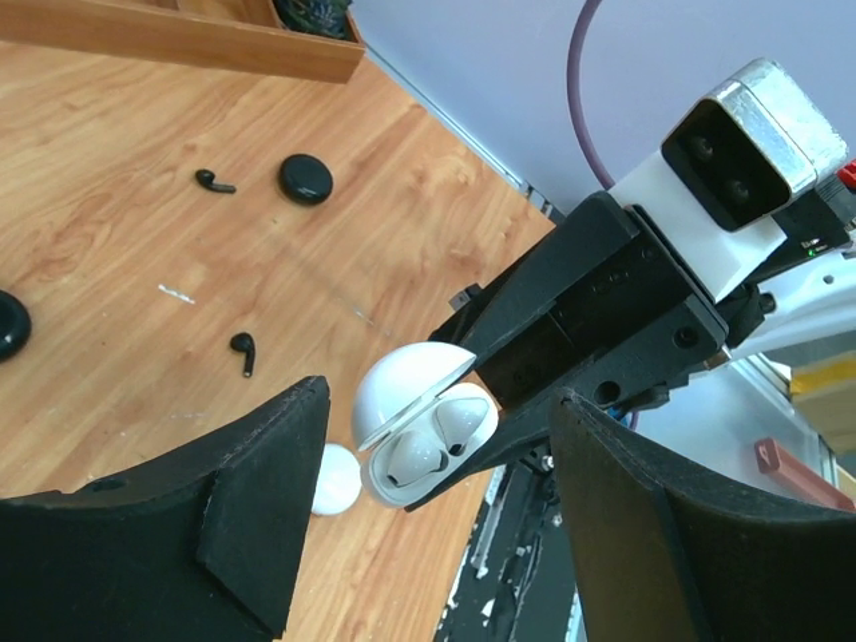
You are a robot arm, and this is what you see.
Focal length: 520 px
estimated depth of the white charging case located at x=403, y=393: 14.6 cm
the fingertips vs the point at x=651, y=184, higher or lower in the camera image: Lower
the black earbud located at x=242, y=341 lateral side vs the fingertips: Left
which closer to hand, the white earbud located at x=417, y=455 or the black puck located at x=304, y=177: The white earbud
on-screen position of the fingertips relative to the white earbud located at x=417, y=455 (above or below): Above
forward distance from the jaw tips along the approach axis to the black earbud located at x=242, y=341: 15.1 cm
